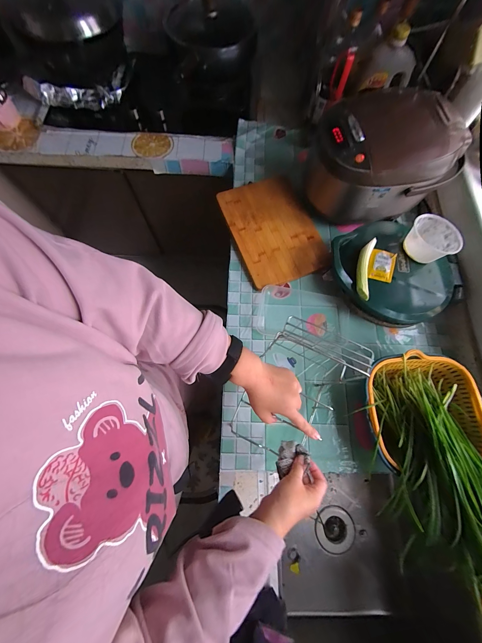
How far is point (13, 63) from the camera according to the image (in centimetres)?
81.3

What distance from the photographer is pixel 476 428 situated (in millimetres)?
512

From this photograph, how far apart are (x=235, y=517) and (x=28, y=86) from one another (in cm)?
144.3

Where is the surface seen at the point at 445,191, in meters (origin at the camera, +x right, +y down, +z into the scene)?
(0.573, -0.365, 0.686)

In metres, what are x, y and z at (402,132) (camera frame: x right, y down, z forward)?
(0.459, -0.538, 0.694)

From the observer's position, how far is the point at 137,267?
1.013ft

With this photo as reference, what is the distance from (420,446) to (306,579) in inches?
20.34

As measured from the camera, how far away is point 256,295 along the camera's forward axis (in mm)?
688

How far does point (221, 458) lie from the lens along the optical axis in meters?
0.558

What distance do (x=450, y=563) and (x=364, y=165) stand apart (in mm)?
765

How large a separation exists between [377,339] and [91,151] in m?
1.129

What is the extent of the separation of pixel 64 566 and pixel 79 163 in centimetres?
114.4

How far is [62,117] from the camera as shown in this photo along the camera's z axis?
0.934m

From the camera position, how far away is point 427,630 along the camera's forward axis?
0.526 metres

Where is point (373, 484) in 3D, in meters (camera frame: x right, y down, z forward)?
(0.386, 0.474, 0.710)

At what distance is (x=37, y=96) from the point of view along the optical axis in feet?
2.951

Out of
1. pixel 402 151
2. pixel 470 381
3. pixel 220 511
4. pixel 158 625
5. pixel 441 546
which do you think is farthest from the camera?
pixel 402 151

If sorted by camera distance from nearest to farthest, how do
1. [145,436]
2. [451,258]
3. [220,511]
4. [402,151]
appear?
[145,436]
[220,511]
[451,258]
[402,151]

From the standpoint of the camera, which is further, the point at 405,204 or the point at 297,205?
the point at 297,205

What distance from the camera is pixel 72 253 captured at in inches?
9.49

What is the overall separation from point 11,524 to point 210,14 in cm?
124.8

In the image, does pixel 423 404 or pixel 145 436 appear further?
pixel 423 404
